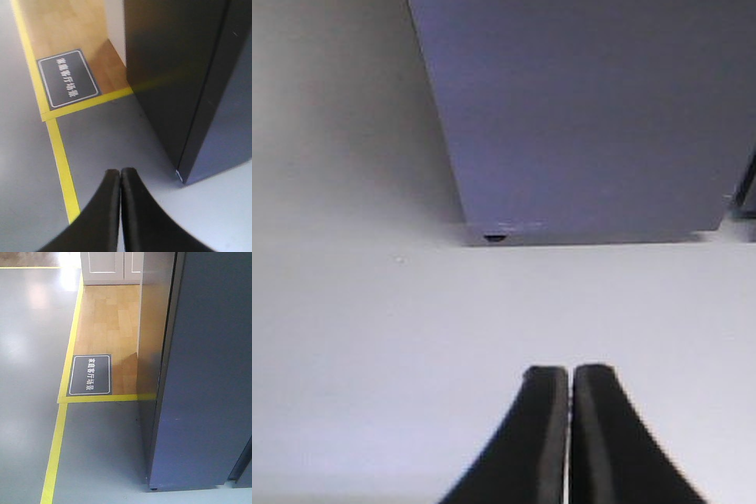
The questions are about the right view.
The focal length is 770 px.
(1) So how far is the point at x=601, y=494 from the point at x=399, y=325?
1. 42 inches 2. 96 inches 3. 28 inches 4. 64 inches
Solution: 1
(2) Distance from camera: which is greater, the point at x=387, y=6 or the point at x=399, y=325?
1. the point at x=399, y=325 2. the point at x=387, y=6
Solution: 2
(3) If I'm looking through this camera, how far away is the point at x=606, y=365?
1. 399 inches 2. 189 inches 3. 89 inches 4. 42 inches
Solution: 4
(4) distance from camera to the point at x=425, y=368?
1. 26 inches 2. 71 inches 3. 116 inches 4. 43 inches
Solution: 4
(5) What's the range from the camera to the point at x=640, y=248?
1. 82 inches 2. 24 inches 3. 150 inches 4. 44 inches
Solution: 4
(6) So how far away from us is the point at x=437, y=330 in this picture?
1. 98 inches 2. 44 inches 3. 66 inches 4. 30 inches
Solution: 2
(7) Estimate the distance between the camera and the point at x=601, y=494.
1. 5 inches 2. 3 inches
Solution: 2
